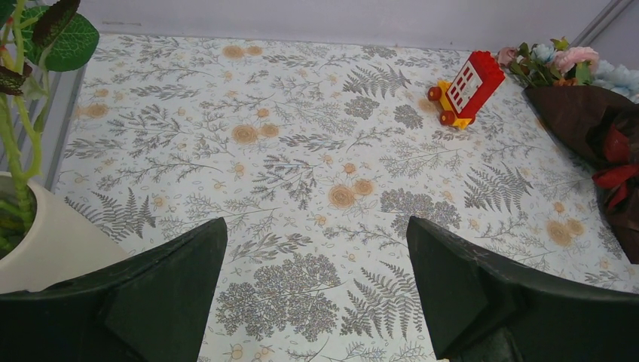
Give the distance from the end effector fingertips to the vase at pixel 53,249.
16.8 centimetres
